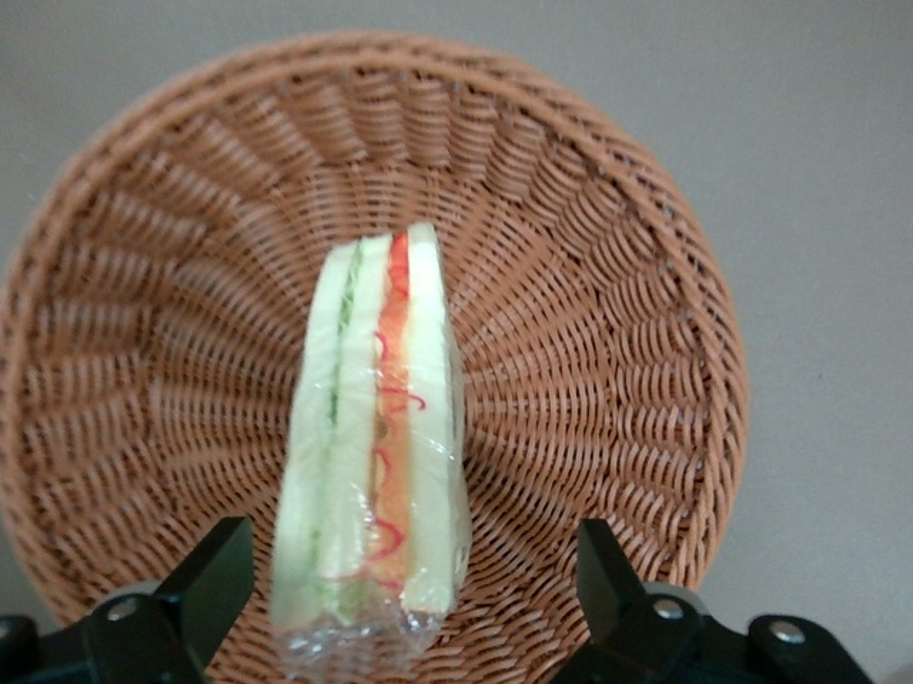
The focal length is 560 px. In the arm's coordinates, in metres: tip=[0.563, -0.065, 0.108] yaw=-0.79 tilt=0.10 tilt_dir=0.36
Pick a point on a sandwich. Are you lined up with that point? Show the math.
Sandwich: at (377, 442)
Going straight down, the gripper lands at: (419, 526)
Error right in the image ≈ -0.011 m
Error up in the image ≈ 0.025 m
Image right, in the arm's axes = (cos(yaw), sin(yaw)) = (cos(-0.79), sin(-0.79)) = (0.704, -0.710)
Image up, in the arm's axes = (-sin(yaw), cos(yaw)) = (0.710, 0.704)
Move = error right × image right + error up × image up = -0.011 × (0.704, -0.710) + 0.025 × (0.710, 0.704) = (0.010, 0.025) m
Goal = tip + move = (0.563, -0.065) + (0.010, 0.025) = (0.573, -0.040) m
Distance to move = √(0.010² + 0.025²) = 0.027 m
Lined up (within 0.02 m)? 0.027 ≥ 0.02, so no
